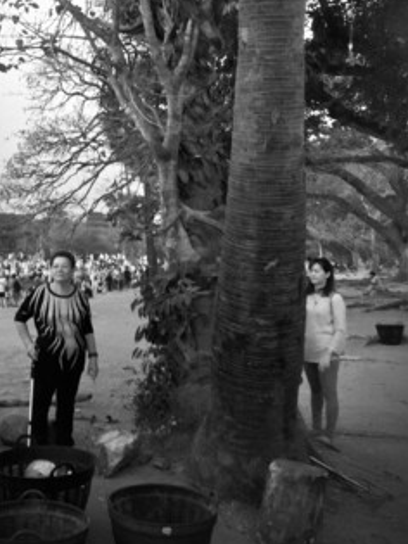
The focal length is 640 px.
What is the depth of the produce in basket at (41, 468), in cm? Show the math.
Endpoints: (25, 468), (55, 468)
Physical size ~ 19.5 cm
Size in the image = 55 - 25 = 30 px
Depth = focal length * physical size / size in the image = 640 * 19.5 / 30 = 416.0 cm
